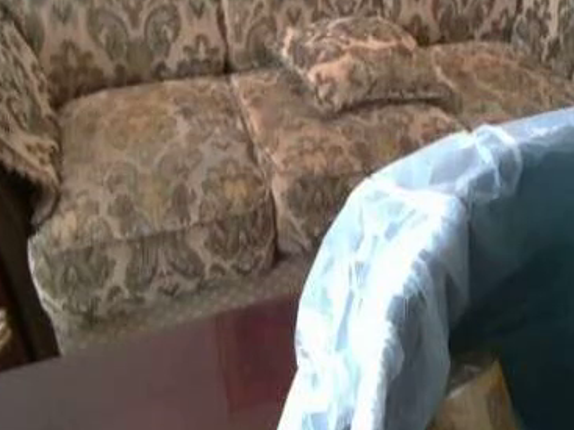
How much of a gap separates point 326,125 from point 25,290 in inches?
29.85

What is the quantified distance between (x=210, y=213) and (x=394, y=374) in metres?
1.00

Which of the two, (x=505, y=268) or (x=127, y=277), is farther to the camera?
(x=127, y=277)

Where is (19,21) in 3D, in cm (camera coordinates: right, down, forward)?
(-72.0, -39.0, 149.3)

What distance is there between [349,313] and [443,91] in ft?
4.36

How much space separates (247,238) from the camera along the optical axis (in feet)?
4.00

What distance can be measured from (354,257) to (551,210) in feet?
0.34

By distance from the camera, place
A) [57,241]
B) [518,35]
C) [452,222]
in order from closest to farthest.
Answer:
1. [452,222]
2. [57,241]
3. [518,35]

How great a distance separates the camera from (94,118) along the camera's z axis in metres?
1.45

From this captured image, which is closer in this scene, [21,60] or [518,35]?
[21,60]

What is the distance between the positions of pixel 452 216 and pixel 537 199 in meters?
0.06

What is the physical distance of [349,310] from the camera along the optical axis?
0.23 metres

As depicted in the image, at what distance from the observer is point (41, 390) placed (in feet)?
2.41

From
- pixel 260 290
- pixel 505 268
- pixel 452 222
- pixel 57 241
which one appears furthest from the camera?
pixel 260 290

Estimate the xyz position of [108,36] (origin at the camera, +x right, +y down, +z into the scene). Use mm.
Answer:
(-506, -379, 1555)

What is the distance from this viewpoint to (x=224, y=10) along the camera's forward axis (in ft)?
5.38

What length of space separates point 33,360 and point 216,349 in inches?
26.40

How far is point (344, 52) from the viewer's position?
139.4 centimetres

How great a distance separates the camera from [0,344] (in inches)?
46.32

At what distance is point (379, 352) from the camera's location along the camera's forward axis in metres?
0.20

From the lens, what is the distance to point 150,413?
697mm

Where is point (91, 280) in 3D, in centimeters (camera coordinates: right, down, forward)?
(-42.3, 10.9, 114.7)

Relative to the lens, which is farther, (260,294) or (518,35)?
(518,35)
